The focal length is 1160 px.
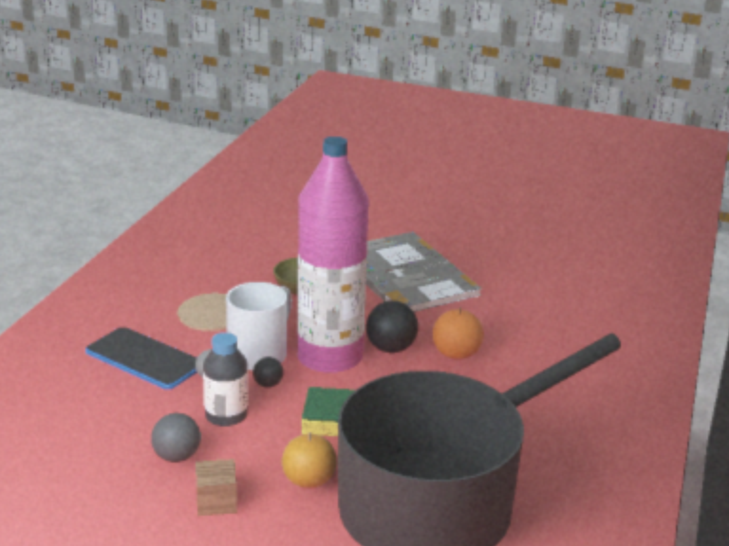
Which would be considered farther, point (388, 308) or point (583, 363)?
point (388, 308)

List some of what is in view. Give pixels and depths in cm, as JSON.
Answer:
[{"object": "book", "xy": [414, 273], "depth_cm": 175.3}, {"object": "phone", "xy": [143, 357], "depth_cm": 154.0}, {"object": "pot", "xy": [437, 446], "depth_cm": 138.1}, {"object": "bottle", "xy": [333, 262], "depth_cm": 145.6}]

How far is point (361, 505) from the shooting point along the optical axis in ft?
4.002

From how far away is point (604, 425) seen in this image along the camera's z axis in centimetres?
144.7

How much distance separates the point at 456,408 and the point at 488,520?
0.553ft

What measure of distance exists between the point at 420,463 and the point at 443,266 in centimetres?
47.6

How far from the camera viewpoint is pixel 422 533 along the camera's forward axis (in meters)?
1.198

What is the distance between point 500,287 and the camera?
175.0 cm

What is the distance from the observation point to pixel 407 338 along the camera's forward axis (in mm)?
1546

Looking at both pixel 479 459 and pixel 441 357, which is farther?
pixel 441 357

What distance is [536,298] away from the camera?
1.723m

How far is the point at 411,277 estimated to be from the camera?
174.2 centimetres

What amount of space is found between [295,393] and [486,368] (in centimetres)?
26.1

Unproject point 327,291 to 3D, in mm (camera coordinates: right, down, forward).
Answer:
(-46, 23, 1476)

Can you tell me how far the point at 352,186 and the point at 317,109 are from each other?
0.984 m

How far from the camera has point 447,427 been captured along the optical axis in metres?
1.366

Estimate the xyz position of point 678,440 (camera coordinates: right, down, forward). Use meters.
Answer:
(0.389, 0.208, 1.423)
